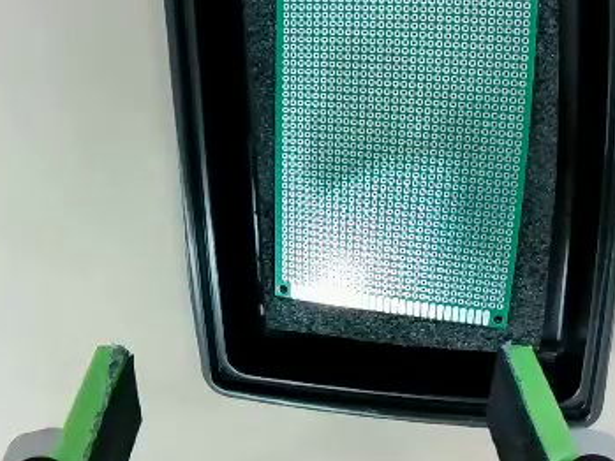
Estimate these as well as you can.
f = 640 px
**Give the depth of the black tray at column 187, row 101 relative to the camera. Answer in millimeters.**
In this image, the depth of the black tray at column 187, row 101 is roughly 191 millimetres.

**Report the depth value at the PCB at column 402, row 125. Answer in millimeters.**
Looking through the camera, the PCB at column 402, row 125 is about 192 millimetres away.

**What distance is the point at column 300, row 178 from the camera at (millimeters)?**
The range from the camera to the point at column 300, row 178 is 206 millimetres.

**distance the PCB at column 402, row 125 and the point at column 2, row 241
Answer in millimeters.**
The 3D distance between the PCB at column 402, row 125 and the point at column 2, row 241 comes to 195 millimetres.

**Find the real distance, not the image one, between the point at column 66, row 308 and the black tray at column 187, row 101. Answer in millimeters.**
Measured point to point, the point at column 66, row 308 and the black tray at column 187, row 101 are 135 millimetres apart.

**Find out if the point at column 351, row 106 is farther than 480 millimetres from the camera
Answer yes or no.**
No.

